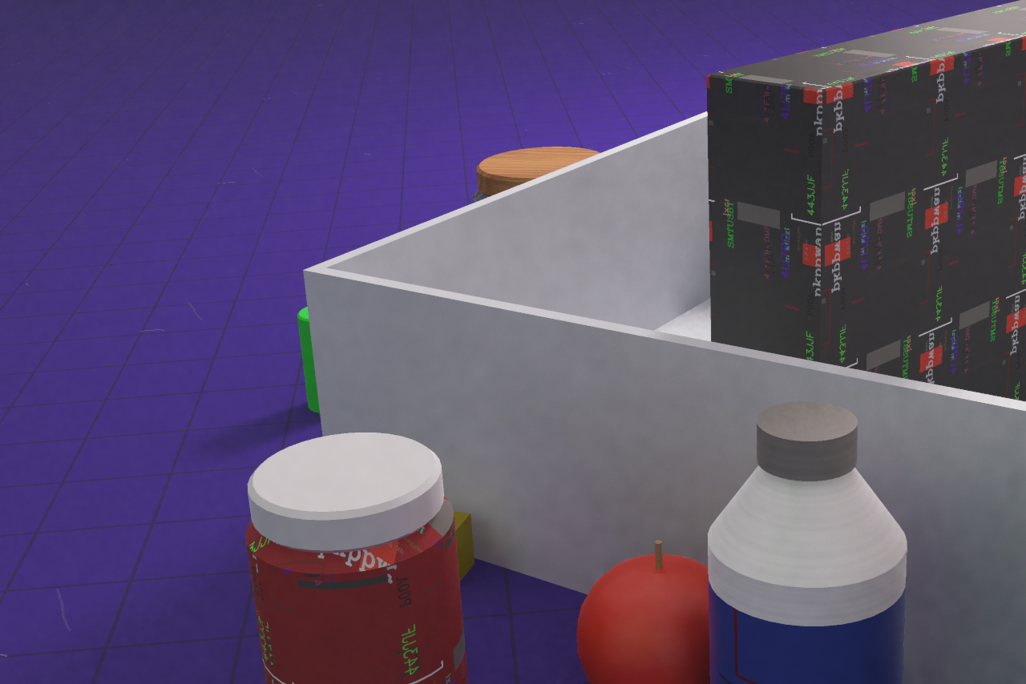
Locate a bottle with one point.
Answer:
[806, 562]

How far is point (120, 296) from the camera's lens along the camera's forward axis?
1.036 meters

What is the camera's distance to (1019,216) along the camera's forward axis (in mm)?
635

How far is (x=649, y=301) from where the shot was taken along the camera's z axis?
88.8 centimetres

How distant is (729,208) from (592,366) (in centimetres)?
8.2

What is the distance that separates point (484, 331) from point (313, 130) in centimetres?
94.6

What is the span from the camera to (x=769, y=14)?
203.5cm

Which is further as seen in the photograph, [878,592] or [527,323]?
[527,323]

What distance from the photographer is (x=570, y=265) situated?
0.816 metres

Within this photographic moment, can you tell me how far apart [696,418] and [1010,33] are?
217 mm

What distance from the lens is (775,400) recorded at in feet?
1.739

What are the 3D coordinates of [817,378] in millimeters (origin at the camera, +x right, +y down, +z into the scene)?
(105, 13, 516)

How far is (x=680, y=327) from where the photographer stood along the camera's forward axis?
89.9 cm

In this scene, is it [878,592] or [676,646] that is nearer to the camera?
[878,592]

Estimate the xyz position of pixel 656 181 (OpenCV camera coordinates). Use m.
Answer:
(0.084, -0.094, 0.872)

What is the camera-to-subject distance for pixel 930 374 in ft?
2.034

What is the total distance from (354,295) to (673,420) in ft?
0.535

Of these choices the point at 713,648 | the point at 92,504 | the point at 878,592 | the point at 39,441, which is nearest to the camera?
the point at 878,592
